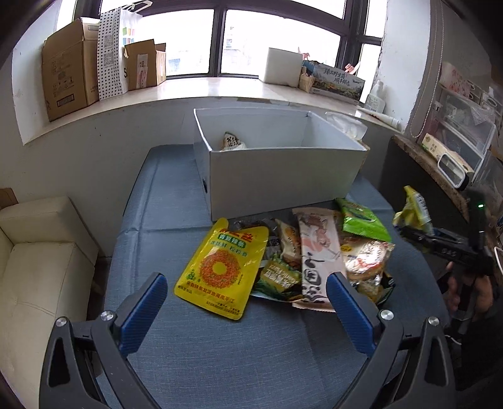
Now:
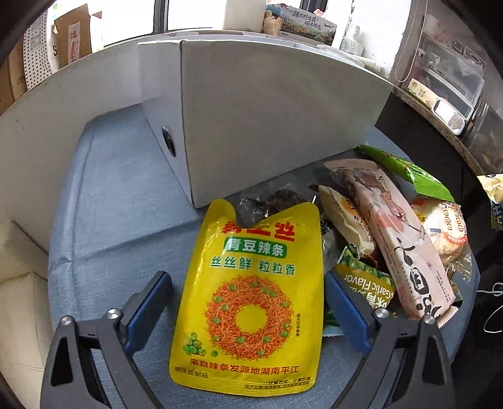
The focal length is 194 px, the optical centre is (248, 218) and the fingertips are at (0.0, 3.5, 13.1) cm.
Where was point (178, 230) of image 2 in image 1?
[200, 229]
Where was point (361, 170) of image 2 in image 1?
[312, 215]
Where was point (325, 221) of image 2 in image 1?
[278, 239]
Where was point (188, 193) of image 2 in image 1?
[210, 213]
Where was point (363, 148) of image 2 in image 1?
[336, 200]
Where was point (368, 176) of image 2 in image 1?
[313, 218]
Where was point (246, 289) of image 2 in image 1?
[221, 255]
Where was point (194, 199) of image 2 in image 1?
[212, 216]
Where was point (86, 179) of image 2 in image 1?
[153, 191]
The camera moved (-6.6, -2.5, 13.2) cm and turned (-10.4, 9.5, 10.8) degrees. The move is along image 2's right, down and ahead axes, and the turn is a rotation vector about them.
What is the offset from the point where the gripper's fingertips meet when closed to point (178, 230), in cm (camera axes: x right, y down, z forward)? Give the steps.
In image 1: (200, 229)
Lens distortion: small
Without the rotation = (200, 229) rotated by (10.4, -9.5, -10.8) degrees = (164, 206)
Parallax in y = 206 - 230 = -24 px
Pixels from centre = 206 - 218 = -12 px
Depth = (focal length * move down - pixels from centre * move ahead) / parallax = (194 * (-2.5) - (-12) * 13.2) / (-24) = (-485 - (-158.4)) / (-24) = -326.6 / (-24) = 13.6 cm
Right of the camera ≈ -5.1 cm
Down from the camera ≈ 0.9 cm
Offset = (right, down, depth) - fingertips = (-5.1, 0.9, 13.6) - (0.0, 3.5, 13.1) = (-5.1, -2.6, 0.5) cm
Between the fingers? no
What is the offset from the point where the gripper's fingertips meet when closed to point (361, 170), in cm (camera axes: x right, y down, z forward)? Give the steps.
In image 1: (312, 215)
Lens distortion: too large to triangulate
Depth ≈ 15.4 cm
Right of the camera ≈ 10.5 cm
Down from the camera ≈ -4.4 cm
Offset = (right, down, depth) - fingertips = (10.5, -4.4, 15.4) - (0.0, 3.5, 13.1) = (10.5, -7.9, 2.3) cm
Between the fingers? no
